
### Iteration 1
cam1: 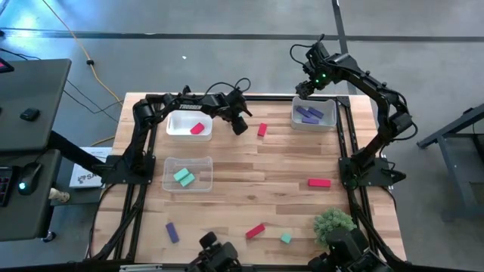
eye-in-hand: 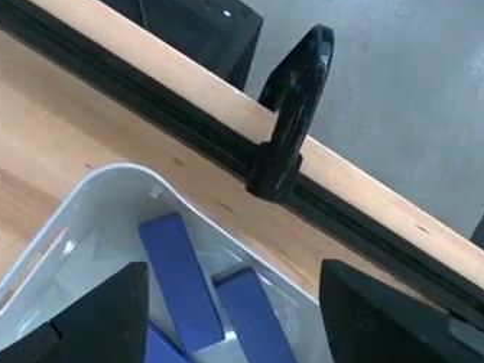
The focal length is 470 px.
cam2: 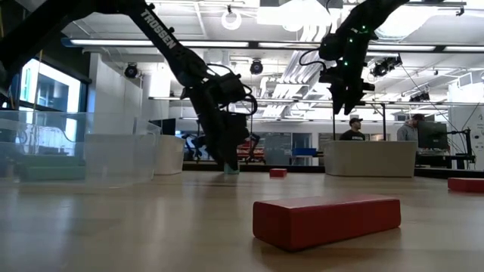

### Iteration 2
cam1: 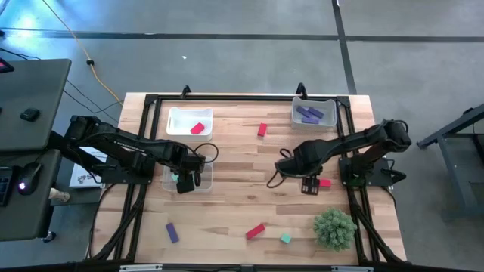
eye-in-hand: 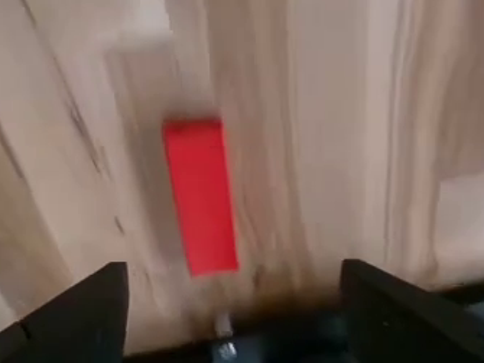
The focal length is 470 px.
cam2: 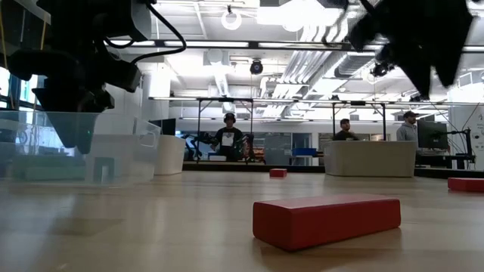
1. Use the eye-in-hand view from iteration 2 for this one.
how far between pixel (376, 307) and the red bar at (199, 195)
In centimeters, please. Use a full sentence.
Pixel (376, 307) and the red bar at (199, 195) sit about 15.8 cm from each other.
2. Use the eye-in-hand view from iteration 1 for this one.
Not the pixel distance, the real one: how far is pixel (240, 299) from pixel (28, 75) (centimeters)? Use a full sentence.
Pixel (28, 75) lies at a distance from pixel (240, 299) of about 17.9 cm.
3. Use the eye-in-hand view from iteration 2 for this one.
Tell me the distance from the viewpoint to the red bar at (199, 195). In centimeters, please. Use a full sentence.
Relative to the camera, the red bar at (199, 195) sits at a depth of 24.0 cm.
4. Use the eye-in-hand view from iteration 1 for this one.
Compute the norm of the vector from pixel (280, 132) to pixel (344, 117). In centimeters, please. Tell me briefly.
The Euclidean distance from pixel (280, 132) to pixel (344, 117) measures 99.0 cm.
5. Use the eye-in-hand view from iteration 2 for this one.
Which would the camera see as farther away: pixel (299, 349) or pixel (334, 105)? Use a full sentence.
Between pixel (299, 349) and pixel (334, 105), the object deeper in the scene is pixel (299, 349).
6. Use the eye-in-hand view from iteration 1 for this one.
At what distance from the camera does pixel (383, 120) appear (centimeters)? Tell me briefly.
The picture puts pixel (383, 120) at a depth of 121.9 cm.
